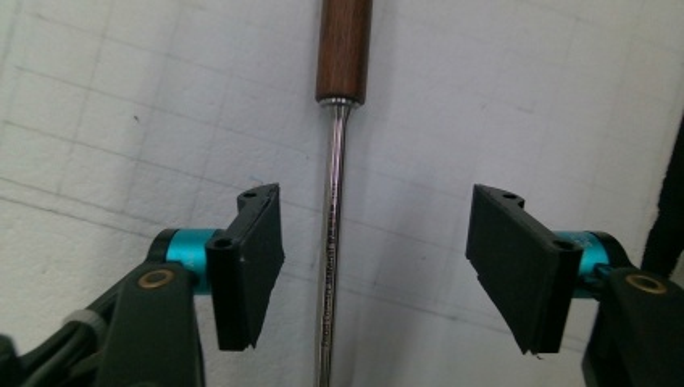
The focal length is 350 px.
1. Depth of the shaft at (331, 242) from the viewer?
Estimated at 12.4 cm.
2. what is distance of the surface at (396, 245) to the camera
13.0 cm from the camera.
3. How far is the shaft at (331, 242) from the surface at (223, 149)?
Around 5.2 cm.
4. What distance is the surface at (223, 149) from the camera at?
12.7 cm.
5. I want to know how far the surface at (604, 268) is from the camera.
7.0 cm.
